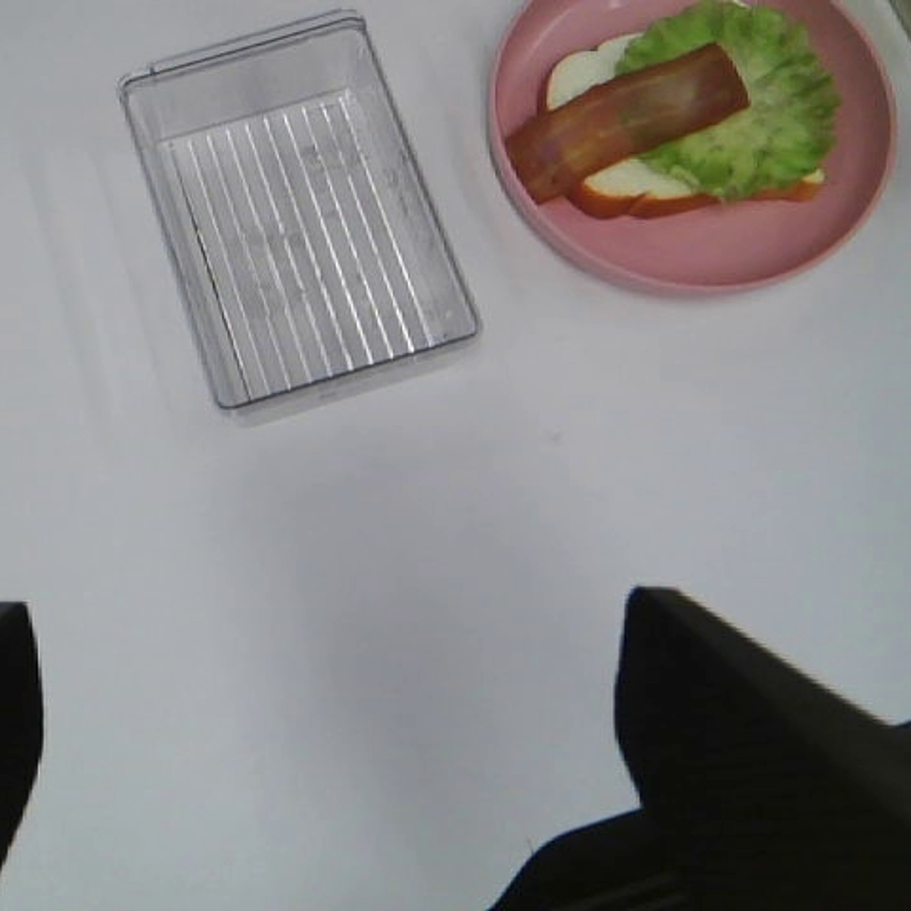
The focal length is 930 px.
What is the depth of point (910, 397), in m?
0.479
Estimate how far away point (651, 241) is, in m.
0.499
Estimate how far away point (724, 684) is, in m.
0.094
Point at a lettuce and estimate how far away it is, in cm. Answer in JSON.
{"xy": [771, 143], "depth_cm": 48.8}
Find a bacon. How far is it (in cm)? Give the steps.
Location: (627, 114)
Opposite edges: (515, 169), (733, 68)
Size in pixels = √((733 − 515)² + (169 − 68)²) = 240 px
True size ≈ 12.2 cm
Depth = focal length × true size ÷ size in pixels = 930 × 12.2 ÷ 240 = 47.3 cm
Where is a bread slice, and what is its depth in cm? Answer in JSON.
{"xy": [627, 188], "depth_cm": 48.7}
